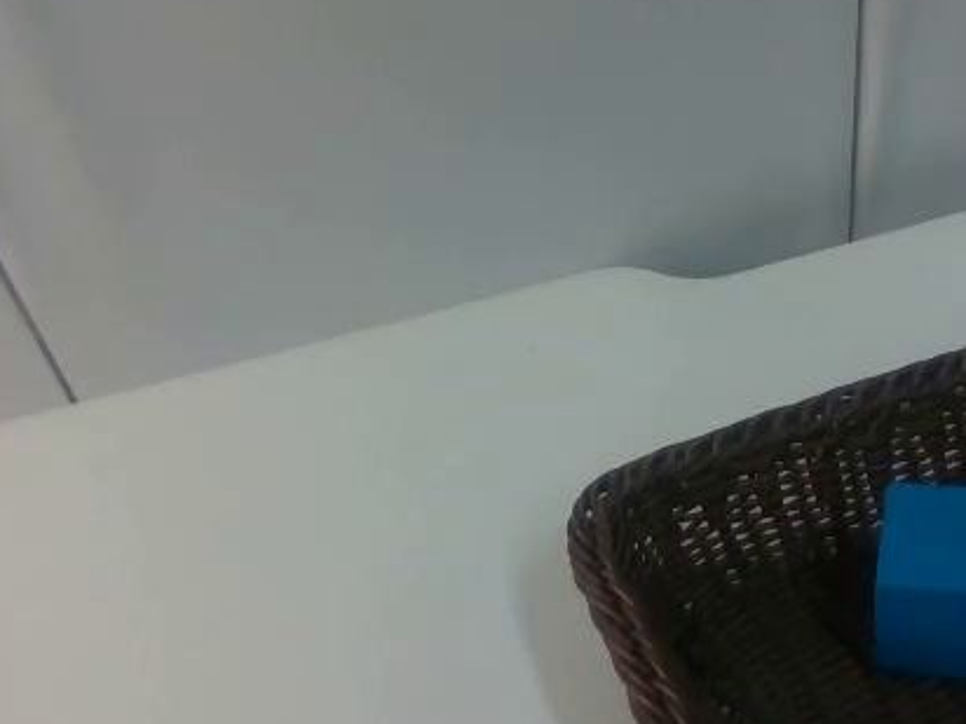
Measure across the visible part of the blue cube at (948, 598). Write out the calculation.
Real span ~ 6.8 cm
Edges: (941, 674), (959, 485)
Span in pixels = sqrt((959 - 941)**2 + (674 - 485)**2) = 190 px
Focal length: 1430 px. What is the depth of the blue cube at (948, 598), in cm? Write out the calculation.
Distance from the camera = focal length * real span / span in pixels = 1430 * 6.8 / 190 = 51.2 cm
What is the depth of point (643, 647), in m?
0.483
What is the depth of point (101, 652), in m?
0.590
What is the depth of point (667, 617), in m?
0.546
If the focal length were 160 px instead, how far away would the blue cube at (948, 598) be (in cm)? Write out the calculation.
Distance from the camera = focal length * real span / span in pixels = 160 * 6.8 / 190 = 5.7 cm
